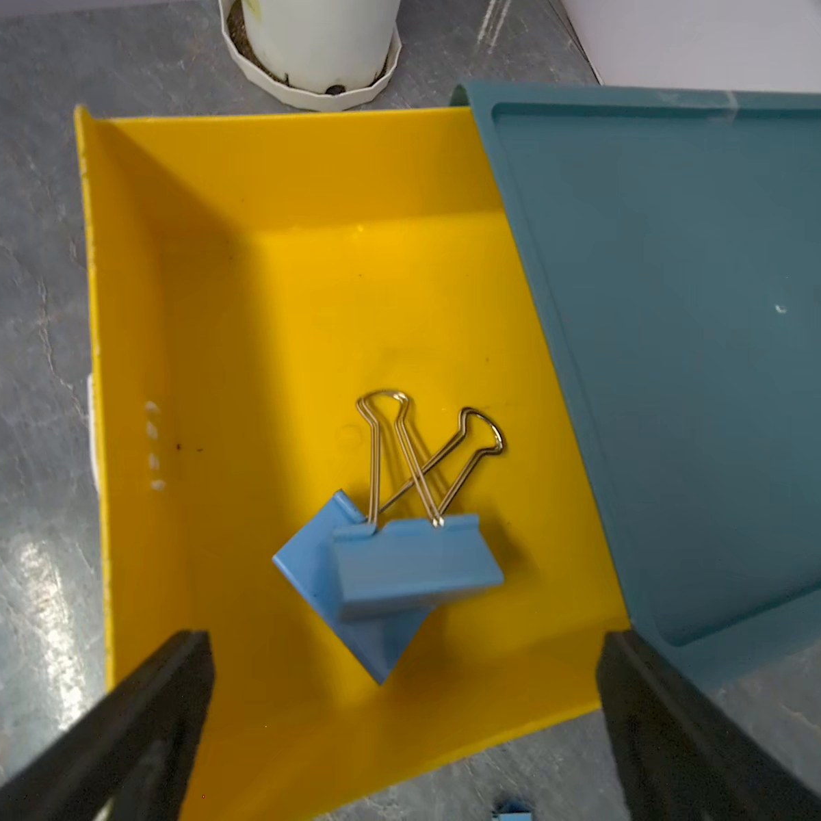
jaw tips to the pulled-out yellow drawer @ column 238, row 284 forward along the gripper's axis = 133 mm.
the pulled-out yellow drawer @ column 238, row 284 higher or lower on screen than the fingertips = Higher.
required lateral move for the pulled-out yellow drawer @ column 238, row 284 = Left.
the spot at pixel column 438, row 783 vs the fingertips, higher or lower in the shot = Lower.
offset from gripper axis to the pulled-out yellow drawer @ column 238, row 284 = Left 71 mm; up 41 mm.
